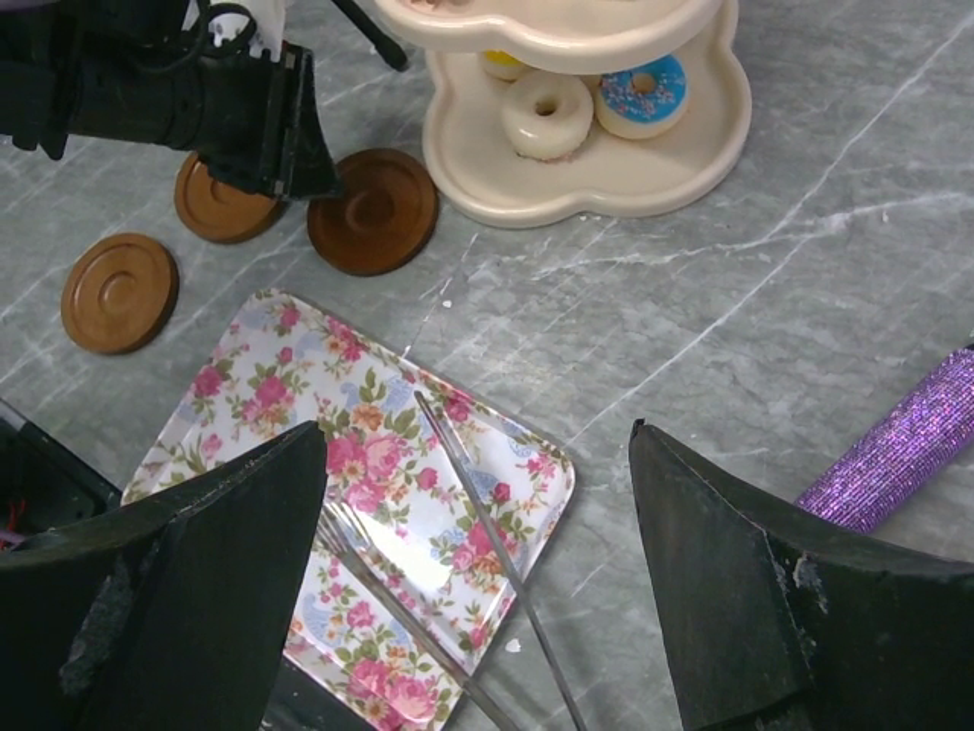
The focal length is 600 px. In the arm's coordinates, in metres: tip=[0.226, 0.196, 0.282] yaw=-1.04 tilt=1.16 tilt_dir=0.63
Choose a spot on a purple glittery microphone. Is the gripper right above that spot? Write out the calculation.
Purple glittery microphone: pixel (924, 433)
Going straight down, the gripper lands at: (583, 497)
Error right in the image ≈ 0.199 m
Error up in the image ≈ 0.033 m
Image right, in the arm's axes = (cos(yaw), sin(yaw)) = (cos(-1.04), sin(-1.04)) = (0.506, -0.862)
Image up, in the arm's axes = (-sin(yaw), cos(yaw)) = (0.862, 0.506)
Move = error right * image right + error up * image up = 0.199 * (0.506, -0.862) + 0.033 * (0.862, 0.506) = (0.129, -0.155) m
New position = tip + move = (0.226, 0.196) + (0.129, -0.155) = (0.355, 0.041) m
Length of the move = sqrt(0.129^2 + (-0.155)^2) = 0.202 m
Lined up (within 0.02 m)? 0.202 >= 0.02, so no
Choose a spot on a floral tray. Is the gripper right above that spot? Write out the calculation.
Floral tray: pixel (289, 364)
Going straight down, the gripper lands at: (583, 497)
Error right in the image ≈ -0.224 m
Error up in the image ≈ 0.102 m
Image right, in the arm's axes = (cos(yaw), sin(yaw)) = (cos(-1.04), sin(-1.04)) = (0.506, -0.862)
Image up, in the arm's axes = (-sin(yaw), cos(yaw)) = (0.862, 0.506)
Move = error right * image right + error up * image up = -0.224 * (0.506, -0.862) + 0.102 * (0.862, 0.506) = (-0.025, 0.245) m
New position = tip + move = (0.226, 0.196) + (-0.025, 0.245) = (0.201, 0.441) m
Length of the move = sqrt((-0.025)^2 + 0.245^2) = 0.246 m
Lined up (within 0.02 m)? 0.246 >= 0.02, so no
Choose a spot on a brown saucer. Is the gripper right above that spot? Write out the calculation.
Brown saucer: pixel (367, 232)
Going straight down, the gripper lands at: (583, 497)
Error right in the image ≈ -0.164 m
Error up in the image ≈ 0.208 m
Image right, in the arm's axes = (cos(yaw), sin(yaw)) = (cos(-1.04), sin(-1.04)) = (0.506, -0.862)
Image up, in the arm's axes = (-sin(yaw), cos(yaw)) = (0.862, 0.506)
Move = error right * image right + error up * image up = -0.164 * (0.506, -0.862) + 0.208 * (0.862, 0.506) = (0.096, 0.247) m
New position = tip + move = (0.226, 0.196) + (0.096, 0.247) = (0.322, 0.443) m
Length of the move = sqrt(0.096^2 + 0.247^2) = 0.265 m
Lined up (within 0.02 m)? 0.265 >= 0.02, so no
